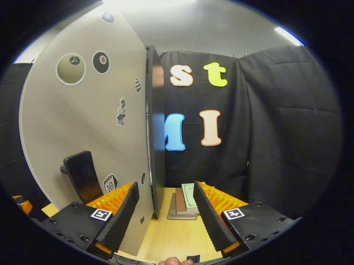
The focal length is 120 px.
What distance is the door at pixel [154, 140] from the camera at? (Unit: cm)
about 37.3 centimeters
Can you estimate how far point [157, 86] is from the door at pixel [154, 140]? (Unit: cm)
about 23.3 centimeters
Tell me the distance from the camera to point [157, 86]. (Unit: cm)
about 41.7 centimeters
If I'm looking through this camera, how far away is point [114, 126]? (Unit: cm)
about 17.9 centimeters
I need the actual distance from point [184, 130] to point [114, 126], not the on-screen one. (Unit: cm)
about 67.9 centimeters
which one is more distant point [224, 158] or point [131, 151]
point [224, 158]
Point [251, 110] is how far from the camera? (Unit: cm)
about 76.4 centimeters
